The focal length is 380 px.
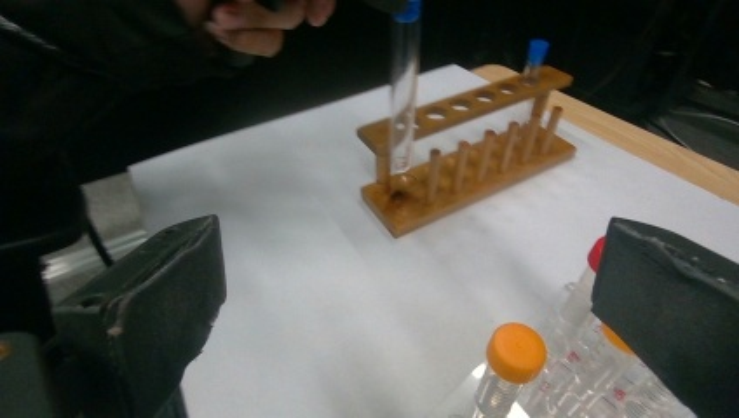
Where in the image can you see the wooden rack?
[471,166]

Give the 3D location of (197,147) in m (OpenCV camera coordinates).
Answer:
(-0.215, -0.077, 0.474)

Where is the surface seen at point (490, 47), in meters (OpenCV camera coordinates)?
(0.496, -0.656, 1.539)

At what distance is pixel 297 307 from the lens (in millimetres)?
301

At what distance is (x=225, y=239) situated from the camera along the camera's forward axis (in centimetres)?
35.8

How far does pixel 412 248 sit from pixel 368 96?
11.83 inches

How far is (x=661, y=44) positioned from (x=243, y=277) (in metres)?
1.74

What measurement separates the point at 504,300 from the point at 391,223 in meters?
0.12

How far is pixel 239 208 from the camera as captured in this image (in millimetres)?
389

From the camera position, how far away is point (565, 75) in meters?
0.40

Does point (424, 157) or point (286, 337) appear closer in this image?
point (286, 337)

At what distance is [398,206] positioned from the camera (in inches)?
14.25

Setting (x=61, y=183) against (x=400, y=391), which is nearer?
(x=400, y=391)

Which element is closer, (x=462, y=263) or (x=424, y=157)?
(x=462, y=263)

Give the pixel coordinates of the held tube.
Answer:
[401,79]

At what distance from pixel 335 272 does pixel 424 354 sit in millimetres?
101

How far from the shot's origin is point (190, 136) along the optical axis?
114.3 cm

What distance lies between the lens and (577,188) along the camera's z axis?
15.43 inches

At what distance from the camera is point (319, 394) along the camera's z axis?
25.1 centimetres

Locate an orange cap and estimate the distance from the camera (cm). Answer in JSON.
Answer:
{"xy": [518, 354], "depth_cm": 14.4}
